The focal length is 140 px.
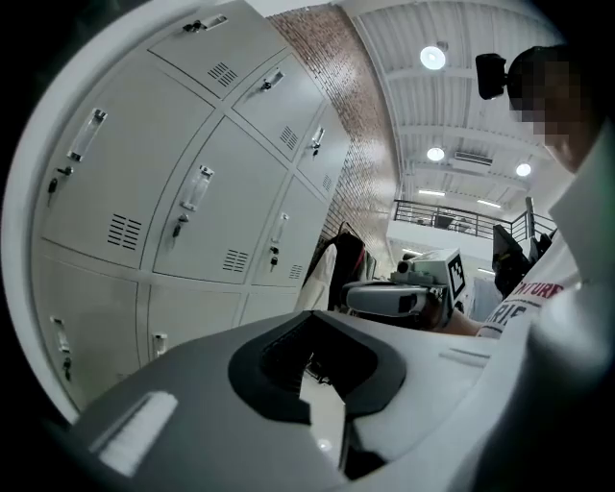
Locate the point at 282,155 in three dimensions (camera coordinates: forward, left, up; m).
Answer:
(0.440, 0.088, 0.302)

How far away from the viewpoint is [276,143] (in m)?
0.411

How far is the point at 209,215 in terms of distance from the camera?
31.6 cm

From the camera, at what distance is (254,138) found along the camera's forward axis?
0.351 meters

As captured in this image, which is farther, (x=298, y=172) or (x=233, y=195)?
(x=298, y=172)

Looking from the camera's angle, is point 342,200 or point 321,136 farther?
point 342,200

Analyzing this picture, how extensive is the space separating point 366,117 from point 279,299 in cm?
294.0

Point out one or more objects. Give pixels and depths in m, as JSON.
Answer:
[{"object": "lockers", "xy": [192, 211], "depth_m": 0.283}]

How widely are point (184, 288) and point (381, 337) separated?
427 mm

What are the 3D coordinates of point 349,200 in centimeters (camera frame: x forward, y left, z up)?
(188.9, -55.9, 60.4)

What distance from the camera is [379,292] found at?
0.141 m

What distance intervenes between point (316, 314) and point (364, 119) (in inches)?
113.69

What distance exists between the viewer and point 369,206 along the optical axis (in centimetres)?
263.7

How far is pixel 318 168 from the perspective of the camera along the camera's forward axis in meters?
0.603

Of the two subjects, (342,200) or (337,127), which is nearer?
(337,127)

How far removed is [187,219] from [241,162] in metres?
0.204

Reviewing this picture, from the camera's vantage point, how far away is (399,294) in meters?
0.137

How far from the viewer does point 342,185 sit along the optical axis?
166.3cm
